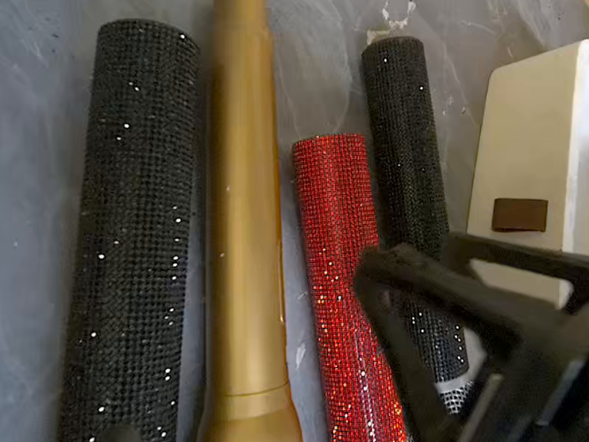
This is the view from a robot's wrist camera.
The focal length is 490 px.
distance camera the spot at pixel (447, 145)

34.9 centimeters.

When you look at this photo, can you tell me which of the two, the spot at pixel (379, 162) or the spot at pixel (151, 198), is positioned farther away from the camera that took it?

The spot at pixel (379, 162).

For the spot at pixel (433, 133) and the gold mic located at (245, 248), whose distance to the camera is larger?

The spot at pixel (433, 133).

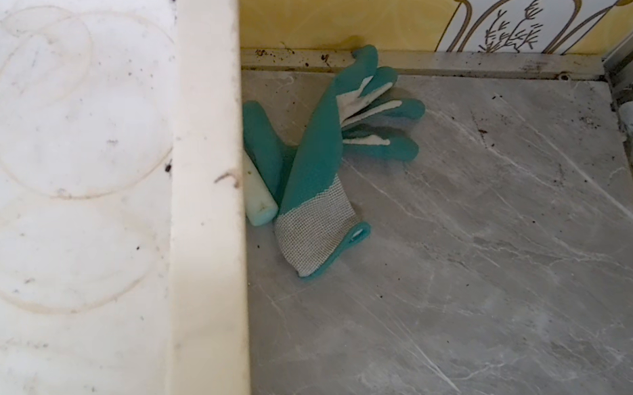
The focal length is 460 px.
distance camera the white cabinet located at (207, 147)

10.4 centimeters.

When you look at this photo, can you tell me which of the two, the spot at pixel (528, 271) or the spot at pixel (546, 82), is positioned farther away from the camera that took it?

The spot at pixel (546, 82).

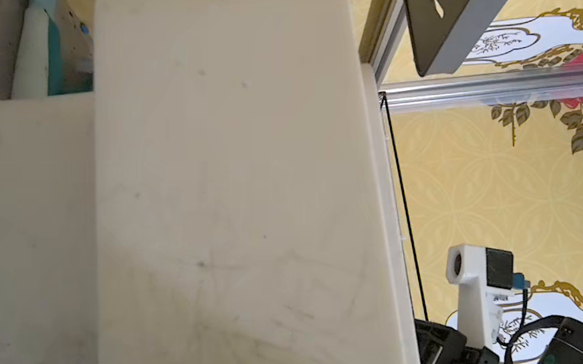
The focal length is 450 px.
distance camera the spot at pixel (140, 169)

12.9 centimeters.

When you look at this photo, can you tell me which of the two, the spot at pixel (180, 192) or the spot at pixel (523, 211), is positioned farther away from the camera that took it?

The spot at pixel (523, 211).

